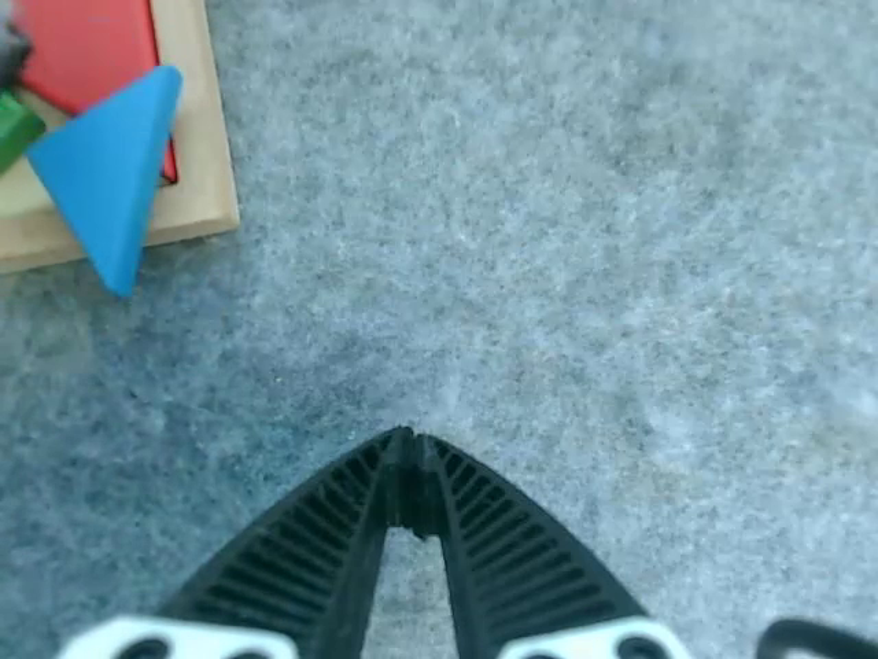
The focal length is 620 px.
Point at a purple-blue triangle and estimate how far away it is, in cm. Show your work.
Location: (99, 164)
Endpoints: (27, 153), (157, 183)
Apparent size = √((157 - 27)² + (183 - 153)²) = 133 px
Physical size ≈ 2.6 cm
Depth = focal length · physical size / apparent size = 620 · 2.6 / 133 = 12.1 cm
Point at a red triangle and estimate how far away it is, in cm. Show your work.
Location: (92, 44)
Endpoints: (29, 57), (158, 57)
Apparent size = 158 - 29 = 129 px
Physical size ≈ 2.8 cm
Depth = focal length · physical size / apparent size = 620 · 2.8 / 129 = 13.5 cm
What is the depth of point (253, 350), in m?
0.139
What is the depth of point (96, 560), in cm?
13.2
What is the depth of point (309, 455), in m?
0.136
